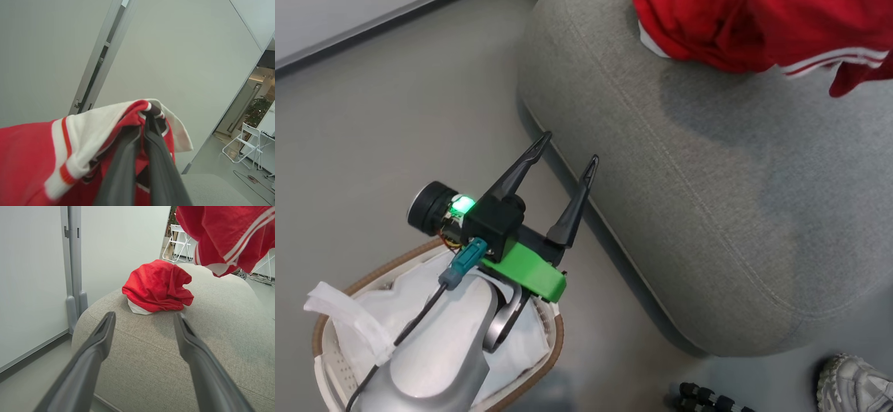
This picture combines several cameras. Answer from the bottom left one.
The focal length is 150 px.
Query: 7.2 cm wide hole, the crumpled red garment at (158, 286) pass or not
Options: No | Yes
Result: No
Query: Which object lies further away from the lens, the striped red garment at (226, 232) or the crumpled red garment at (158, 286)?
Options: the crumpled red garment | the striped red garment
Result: the crumpled red garment
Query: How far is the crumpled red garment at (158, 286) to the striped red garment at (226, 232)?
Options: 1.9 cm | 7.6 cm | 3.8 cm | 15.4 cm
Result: 15.4 cm
